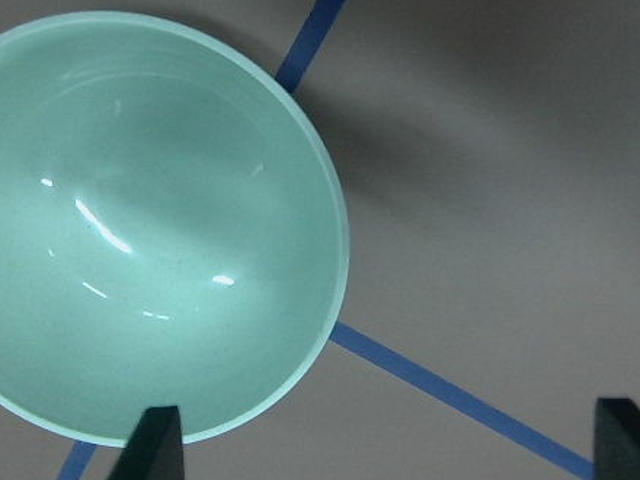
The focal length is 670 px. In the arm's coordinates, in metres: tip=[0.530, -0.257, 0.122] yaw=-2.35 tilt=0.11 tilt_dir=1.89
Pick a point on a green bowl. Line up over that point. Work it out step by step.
Green bowl: pixel (121, 234)
Going straight down, the gripper lands at: (377, 254)
Gap right in the picture: about -0.102 m
Gap up in the picture: about 0.013 m
Picture right, in the arm's axes = (cos(yaw), sin(yaw)) = (cos(-2.35), sin(-2.35)) = (-0.703, -0.711)
Picture up, in the arm's axes = (-sin(yaw), cos(yaw)) = (0.711, -0.703)
Move = gap right * picture right + gap up * picture up = -0.102 * (-0.703, -0.711) + 0.013 * (0.711, -0.703) = (0.081, 0.063) m
New position = tip + move = (0.530, -0.257) + (0.081, 0.063) = (0.611, -0.194) m
Distance to move = sqrt(0.081^2 + 0.063^2) = 0.103 m
Already lined up (within 0.02 m)? 0.103 >= 0.02, so no
